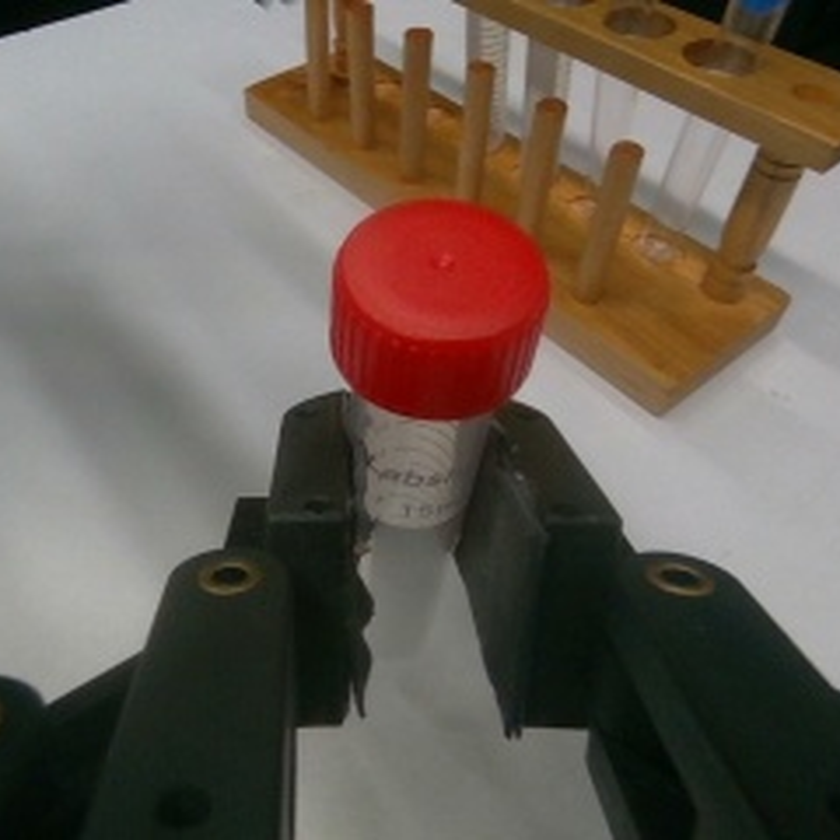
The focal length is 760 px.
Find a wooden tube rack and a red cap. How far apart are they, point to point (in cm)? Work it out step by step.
Wooden tube rack: pixel (663, 323), depth ≈ 25.1 cm
Red cap: pixel (442, 288), depth ≈ 6.0 cm
Gap across the image ≈ 10.3 cm
Depth gap = 25.1 − 6.0 = 19.1 cm
Distance = √(gap across the image² + depth gap²) = √(10.3² + 19.1²) = 21.7 cm
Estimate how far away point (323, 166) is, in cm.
33.1
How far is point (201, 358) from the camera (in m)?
0.266
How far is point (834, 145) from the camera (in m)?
0.193
